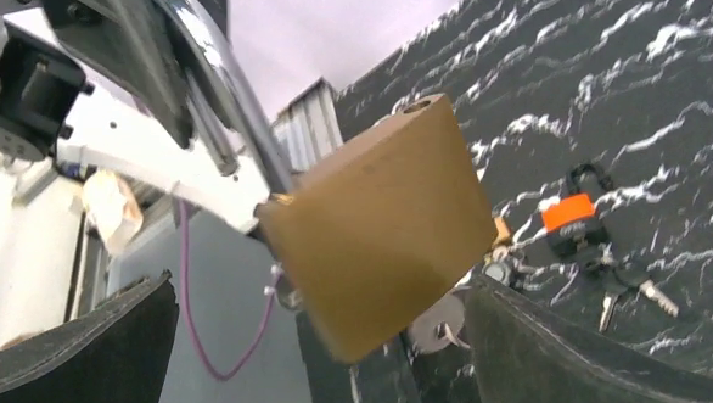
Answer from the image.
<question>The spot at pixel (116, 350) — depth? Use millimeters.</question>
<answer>Around 102 millimeters.</answer>
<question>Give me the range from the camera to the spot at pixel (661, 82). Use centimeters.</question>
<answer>About 50.2 centimeters from the camera.</answer>
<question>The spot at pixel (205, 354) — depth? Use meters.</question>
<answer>0.688 meters.</answer>
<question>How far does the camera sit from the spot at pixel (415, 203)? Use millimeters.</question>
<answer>138 millimeters or so.</answer>
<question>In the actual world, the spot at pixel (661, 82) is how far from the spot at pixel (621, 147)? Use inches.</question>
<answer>Around 2.9 inches, point to point.</answer>
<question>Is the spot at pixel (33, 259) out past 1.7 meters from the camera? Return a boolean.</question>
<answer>True</answer>
